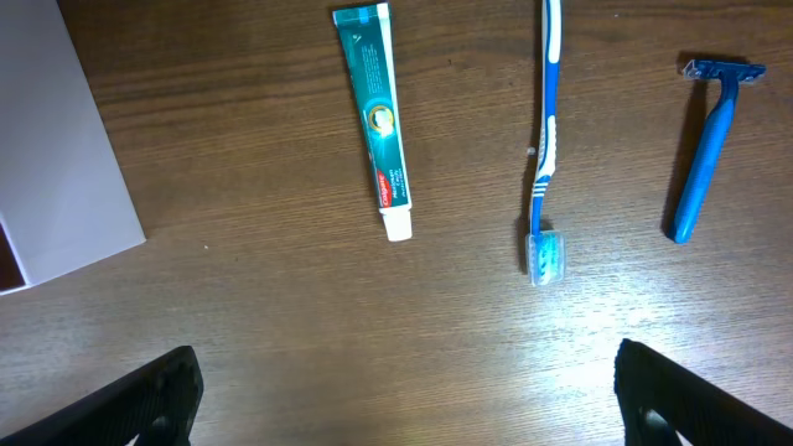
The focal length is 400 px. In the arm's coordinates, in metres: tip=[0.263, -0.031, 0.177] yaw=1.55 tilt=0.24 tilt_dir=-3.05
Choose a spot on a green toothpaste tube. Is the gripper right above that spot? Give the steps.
Green toothpaste tube: pixel (362, 22)
Going straight down, the gripper lands at: (401, 226)
Offset right in the image ≈ -0.026 m
Offset up in the image ≈ 0.125 m
Image right, in the arm's axes = (cos(yaw), sin(yaw)) = (cos(1.55), sin(1.55)) = (0.021, 1.000)
Image up, in the arm's axes = (-sin(yaw), cos(yaw)) = (-1.000, 0.021)
Move = offset right × image right + offset up × image up = -0.026 × (0.021, 1.000) + 0.125 × (-1.000, 0.021) = (-0.126, -0.023) m
Target = tip + move = (0.263, -0.031) + (-0.126, -0.023) = (0.137, -0.054) m
Distance to move = √((-0.126)² + (-0.023)²) = 0.128 m
Lined up (within 0.02 m)? 0.128 ≥ 0.02, so no
